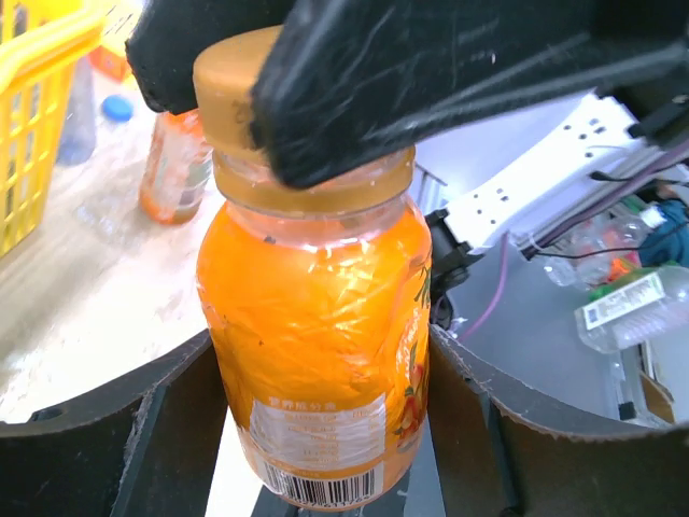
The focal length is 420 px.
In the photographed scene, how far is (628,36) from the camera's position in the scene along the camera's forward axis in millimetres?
71

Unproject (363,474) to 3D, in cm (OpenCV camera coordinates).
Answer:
(0.3, 5.5, 10.8)

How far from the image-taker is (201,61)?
0.07 metres

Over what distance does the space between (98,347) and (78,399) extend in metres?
0.35

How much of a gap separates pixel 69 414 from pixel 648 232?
83.1 centimetres

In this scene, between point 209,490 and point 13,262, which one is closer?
point 209,490

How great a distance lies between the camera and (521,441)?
6.5cm

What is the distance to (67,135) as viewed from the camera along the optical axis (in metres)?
0.42

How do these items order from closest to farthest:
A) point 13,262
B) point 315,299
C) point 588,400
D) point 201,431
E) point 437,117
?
point 437,117, point 315,299, point 201,431, point 13,262, point 588,400

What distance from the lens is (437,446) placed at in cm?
12.0

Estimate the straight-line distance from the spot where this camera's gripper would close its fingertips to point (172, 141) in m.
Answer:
0.30

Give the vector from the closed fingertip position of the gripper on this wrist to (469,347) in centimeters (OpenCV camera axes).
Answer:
(18.2, 10.1, 46.5)

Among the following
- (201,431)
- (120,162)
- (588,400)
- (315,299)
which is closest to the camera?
(315,299)

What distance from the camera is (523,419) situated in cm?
7.0

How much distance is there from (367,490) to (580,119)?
1.330ft

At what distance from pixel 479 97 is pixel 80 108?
0.46 metres

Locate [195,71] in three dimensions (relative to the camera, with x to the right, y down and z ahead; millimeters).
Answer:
(-26, -32, 70)

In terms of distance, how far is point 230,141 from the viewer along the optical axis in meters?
0.07

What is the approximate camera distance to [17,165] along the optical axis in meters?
0.29

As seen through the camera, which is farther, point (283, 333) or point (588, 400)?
point (588, 400)

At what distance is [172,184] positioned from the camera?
1.363ft

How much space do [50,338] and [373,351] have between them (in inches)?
15.23

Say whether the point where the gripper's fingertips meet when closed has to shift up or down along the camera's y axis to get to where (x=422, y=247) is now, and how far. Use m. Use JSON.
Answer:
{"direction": "up", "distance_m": 0.028}

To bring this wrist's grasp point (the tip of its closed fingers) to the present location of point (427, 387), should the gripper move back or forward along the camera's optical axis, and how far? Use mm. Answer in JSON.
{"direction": "back", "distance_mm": 20}

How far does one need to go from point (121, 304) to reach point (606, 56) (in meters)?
0.44

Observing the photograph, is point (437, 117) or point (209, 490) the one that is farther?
point (209, 490)

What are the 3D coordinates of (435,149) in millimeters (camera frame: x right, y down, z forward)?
(153, -206, 765)
